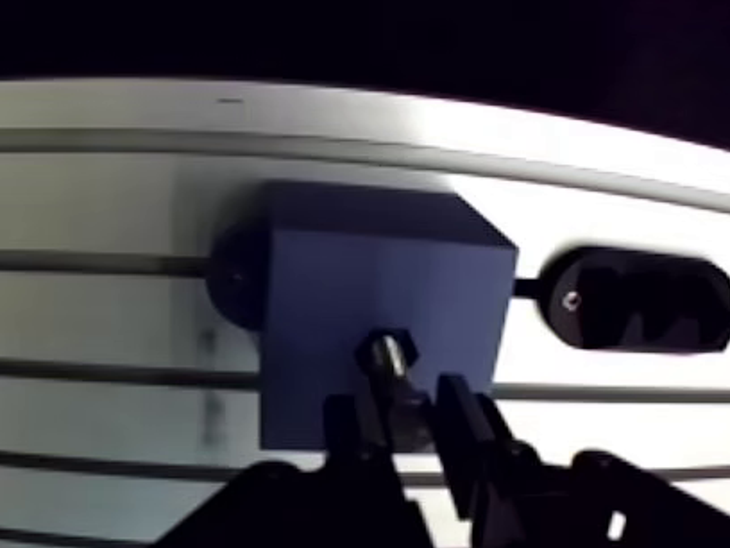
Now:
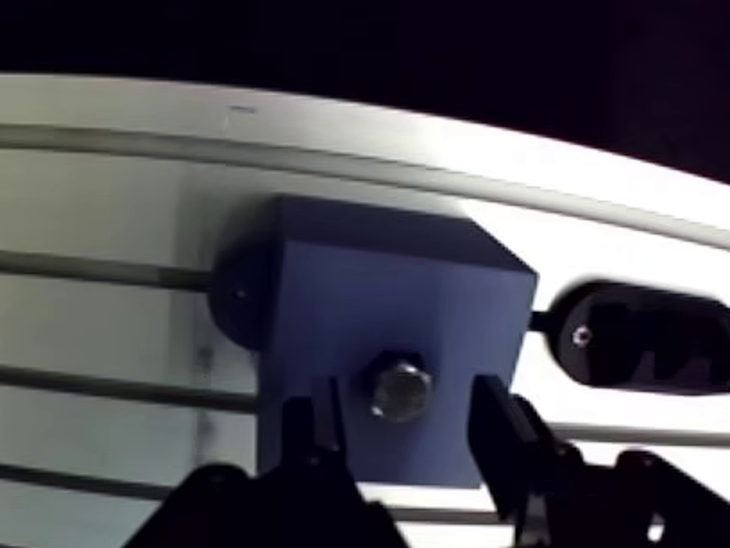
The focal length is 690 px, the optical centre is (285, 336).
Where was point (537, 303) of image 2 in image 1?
[522, 274]
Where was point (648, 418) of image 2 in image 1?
[639, 377]
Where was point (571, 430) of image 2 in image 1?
[566, 391]
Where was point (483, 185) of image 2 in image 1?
[469, 160]
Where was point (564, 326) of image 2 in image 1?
[554, 292]
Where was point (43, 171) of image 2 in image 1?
[42, 171]
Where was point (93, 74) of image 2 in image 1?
[83, 76]
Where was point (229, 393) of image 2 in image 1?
[233, 372]
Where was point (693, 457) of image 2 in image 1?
[686, 415]
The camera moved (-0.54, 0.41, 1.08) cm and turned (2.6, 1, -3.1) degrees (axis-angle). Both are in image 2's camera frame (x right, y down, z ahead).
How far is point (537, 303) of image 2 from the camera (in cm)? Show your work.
Same point in image 1: (522, 274)
Lens distortion: too large to triangulate
Estimated depth ≈ 26.7 cm
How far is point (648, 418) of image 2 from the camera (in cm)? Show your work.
Same point in image 1: (639, 377)
Lens distortion: too large to triangulate
Estimated depth ≈ 29.1 cm
